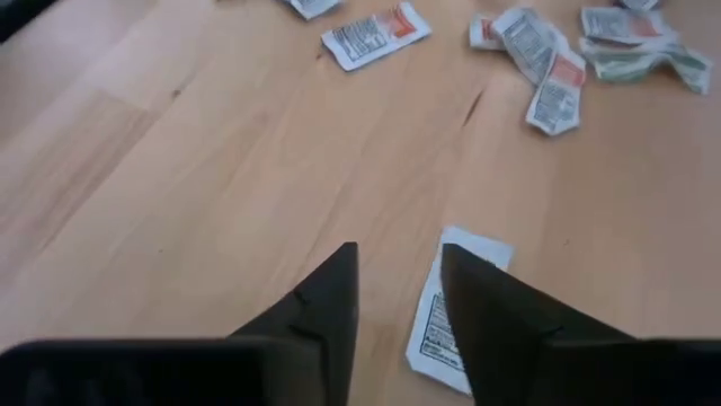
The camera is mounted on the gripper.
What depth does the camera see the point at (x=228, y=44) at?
around 195mm

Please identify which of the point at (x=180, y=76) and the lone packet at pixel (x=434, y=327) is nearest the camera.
the lone packet at pixel (x=434, y=327)

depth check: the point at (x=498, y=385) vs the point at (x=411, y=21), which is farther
the point at (x=411, y=21)

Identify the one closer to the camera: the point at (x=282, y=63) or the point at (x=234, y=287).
the point at (x=234, y=287)

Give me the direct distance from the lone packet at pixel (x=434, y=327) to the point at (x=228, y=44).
around 175mm

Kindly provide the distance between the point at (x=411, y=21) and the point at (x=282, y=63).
around 83mm

